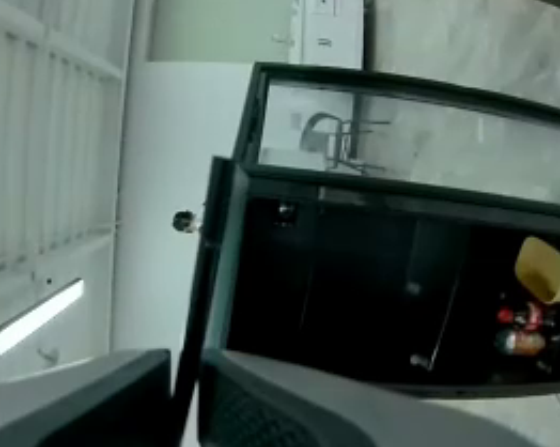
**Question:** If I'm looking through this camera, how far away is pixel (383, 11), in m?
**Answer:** About 2.53 m.

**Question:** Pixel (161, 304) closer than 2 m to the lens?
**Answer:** no

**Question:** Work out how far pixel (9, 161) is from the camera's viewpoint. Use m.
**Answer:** Around 1.74 m.

